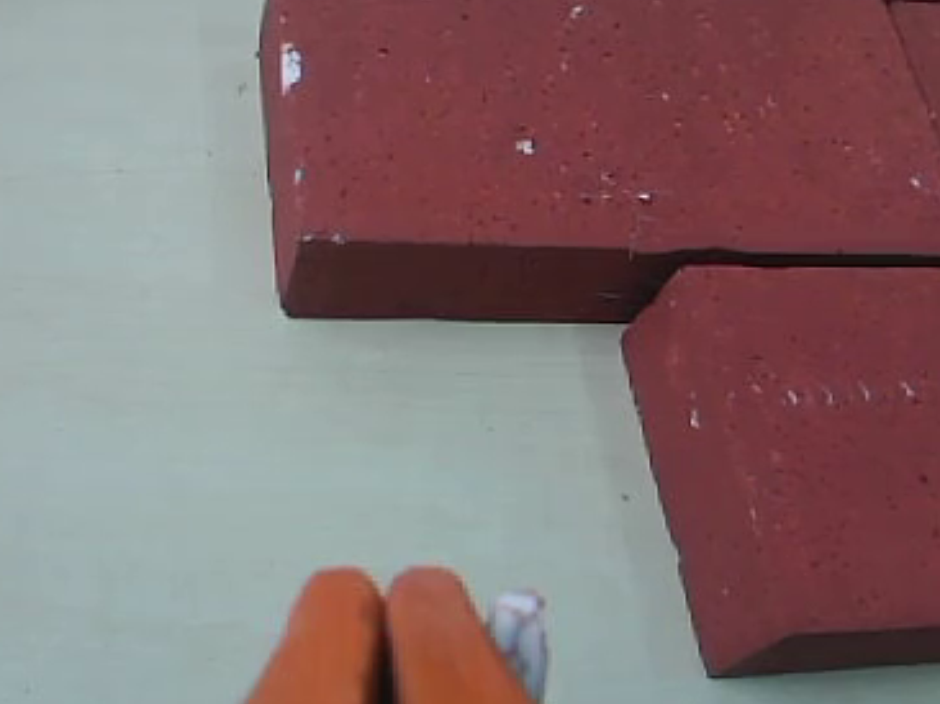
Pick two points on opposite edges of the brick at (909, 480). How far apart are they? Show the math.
Real size ≈ 12.6 cm
Opposite edges: (909, 271), (909, 661)
Size in the image = 661 − 271 = 390 px
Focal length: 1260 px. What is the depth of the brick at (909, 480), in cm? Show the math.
Depth = focal length × real size / size in the image = 1260 × 12.6 / 390 = 40.7 cm
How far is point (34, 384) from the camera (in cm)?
38.8
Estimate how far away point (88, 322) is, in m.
0.40
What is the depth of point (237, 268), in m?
0.43
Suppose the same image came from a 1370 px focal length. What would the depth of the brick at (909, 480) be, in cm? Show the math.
Depth = focal length × real size / size in the image = 1370 × 12.6 / 390 = 44.3 cm
